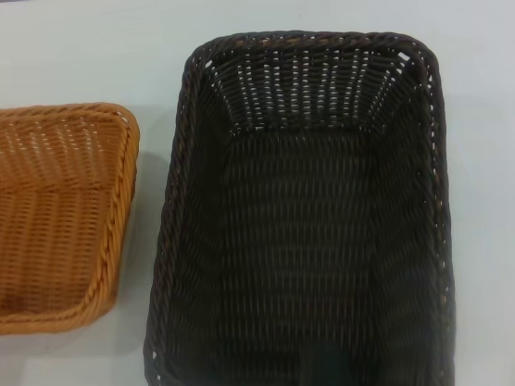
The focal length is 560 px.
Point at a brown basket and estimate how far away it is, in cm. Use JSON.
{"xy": [28, 187], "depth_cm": 55.6}
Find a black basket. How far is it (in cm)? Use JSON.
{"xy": [306, 233], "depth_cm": 48.6}
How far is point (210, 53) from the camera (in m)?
0.474
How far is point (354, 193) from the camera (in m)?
0.495
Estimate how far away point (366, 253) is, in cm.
47.2
